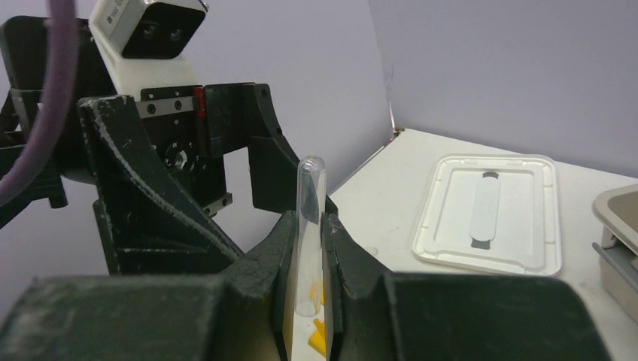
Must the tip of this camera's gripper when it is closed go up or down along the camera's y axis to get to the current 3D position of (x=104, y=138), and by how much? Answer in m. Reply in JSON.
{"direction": "up", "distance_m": 0.037}

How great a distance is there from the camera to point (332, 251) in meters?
0.098

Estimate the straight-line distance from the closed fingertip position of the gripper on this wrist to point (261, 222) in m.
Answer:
0.591

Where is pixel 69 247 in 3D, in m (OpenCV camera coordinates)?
(-0.376, 0.103, 0.490)

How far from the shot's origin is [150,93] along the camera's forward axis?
191 millimetres

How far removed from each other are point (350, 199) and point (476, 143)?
0.328 m

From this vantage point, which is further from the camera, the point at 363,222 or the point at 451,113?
the point at 451,113

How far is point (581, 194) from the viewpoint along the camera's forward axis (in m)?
0.564

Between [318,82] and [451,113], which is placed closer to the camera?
[318,82]

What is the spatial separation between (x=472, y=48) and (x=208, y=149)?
1.985ft

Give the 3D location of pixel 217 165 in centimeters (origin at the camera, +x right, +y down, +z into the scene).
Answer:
(-7.4, -1.1, 24.5)

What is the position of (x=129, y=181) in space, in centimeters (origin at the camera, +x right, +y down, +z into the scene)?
(-9.0, 0.1, 15.5)

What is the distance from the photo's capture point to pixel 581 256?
1.572 ft

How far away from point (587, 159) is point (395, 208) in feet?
1.198

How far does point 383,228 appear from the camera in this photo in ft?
2.107

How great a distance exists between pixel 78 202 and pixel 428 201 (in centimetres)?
60.2

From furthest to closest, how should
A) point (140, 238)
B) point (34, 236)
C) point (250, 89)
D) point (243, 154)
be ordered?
point (243, 154) → point (34, 236) → point (250, 89) → point (140, 238)

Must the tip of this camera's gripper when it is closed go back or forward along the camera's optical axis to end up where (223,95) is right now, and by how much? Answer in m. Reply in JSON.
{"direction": "forward", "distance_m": 0.078}

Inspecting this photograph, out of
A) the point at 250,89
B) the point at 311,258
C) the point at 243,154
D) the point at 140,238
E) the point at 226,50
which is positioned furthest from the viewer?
the point at 243,154

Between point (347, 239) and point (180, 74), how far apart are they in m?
0.167

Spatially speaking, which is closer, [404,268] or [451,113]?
[404,268]

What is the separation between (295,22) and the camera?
63.4cm

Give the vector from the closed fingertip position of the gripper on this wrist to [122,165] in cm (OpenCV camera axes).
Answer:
(-8.4, -2.5, -0.3)

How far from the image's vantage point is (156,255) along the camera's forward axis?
0.165m

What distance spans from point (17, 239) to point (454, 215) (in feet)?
2.270

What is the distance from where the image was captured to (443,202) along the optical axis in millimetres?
643

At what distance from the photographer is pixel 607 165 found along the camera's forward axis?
1.915ft
